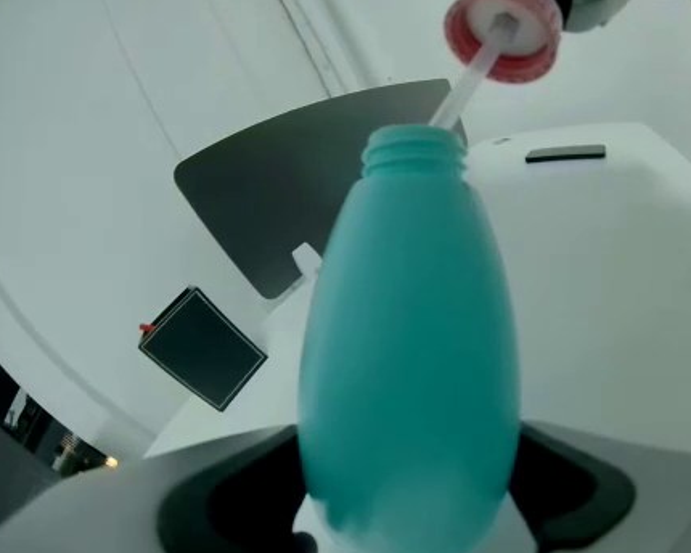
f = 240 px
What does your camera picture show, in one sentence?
It shows a gripper holding an open teal bottle while a red-ringed cap with a tube is positioned over its neck.
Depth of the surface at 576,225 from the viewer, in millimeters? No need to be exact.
188
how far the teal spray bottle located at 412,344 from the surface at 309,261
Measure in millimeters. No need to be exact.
348
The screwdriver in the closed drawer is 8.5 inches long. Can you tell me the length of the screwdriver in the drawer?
8.5 inches
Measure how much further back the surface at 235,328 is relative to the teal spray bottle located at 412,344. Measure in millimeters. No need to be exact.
203
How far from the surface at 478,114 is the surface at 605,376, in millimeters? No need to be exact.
1011
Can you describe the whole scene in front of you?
A teal bottle with an open, threaded neck is held between dark gripper fingers above a white surface. Above it, a red-and-white cap with a translucent tube hangs with the tube's end by the bottle's mouth. A dark grey panel, a black rectangular item with a light border and a small dark bar are in the background.
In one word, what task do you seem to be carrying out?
Assembly
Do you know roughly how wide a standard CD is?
A standard CD is about 12 centimetres across.
